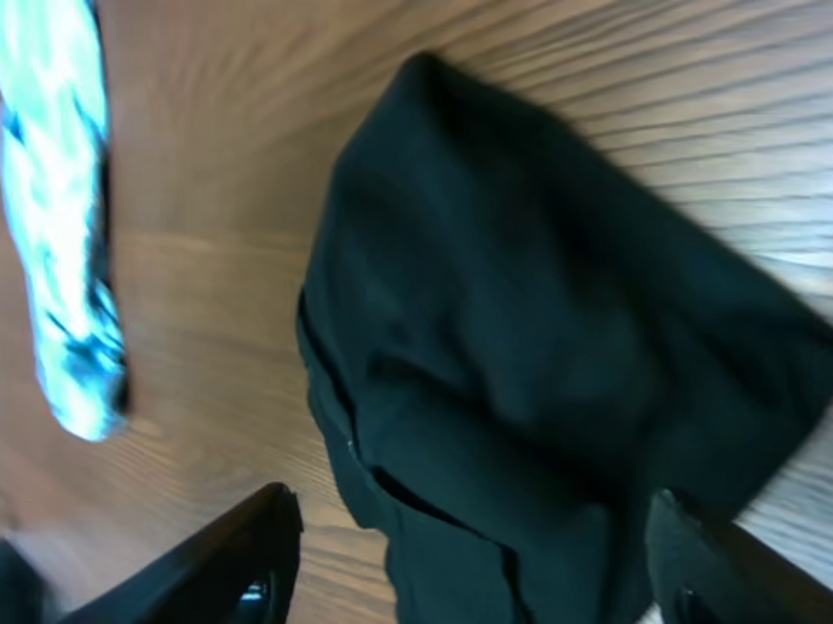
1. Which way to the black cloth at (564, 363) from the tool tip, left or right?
right
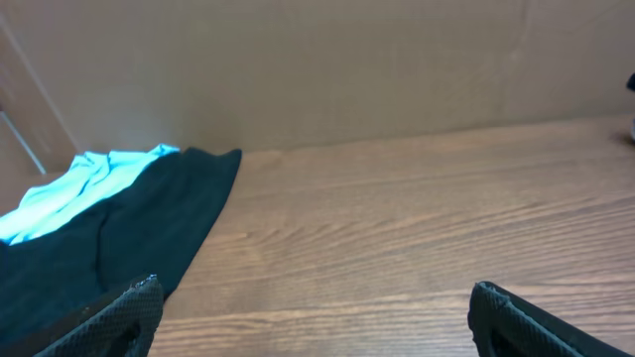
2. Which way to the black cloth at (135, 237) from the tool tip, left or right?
left
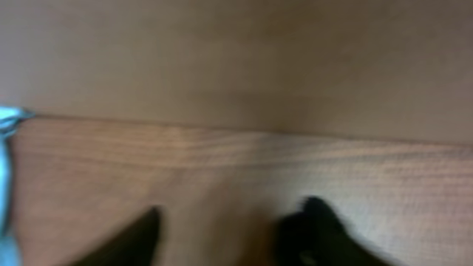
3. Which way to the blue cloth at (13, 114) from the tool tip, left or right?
left
